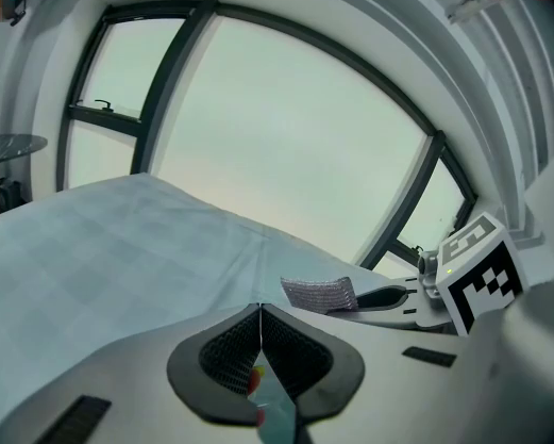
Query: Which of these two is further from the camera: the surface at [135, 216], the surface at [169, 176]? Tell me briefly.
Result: The surface at [169, 176], by depth.
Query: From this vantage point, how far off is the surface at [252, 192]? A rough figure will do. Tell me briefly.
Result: Looks like 951 millimetres.
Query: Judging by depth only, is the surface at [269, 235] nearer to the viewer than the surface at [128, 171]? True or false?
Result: True.
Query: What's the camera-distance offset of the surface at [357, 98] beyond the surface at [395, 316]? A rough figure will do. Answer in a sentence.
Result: That's about 670 millimetres.
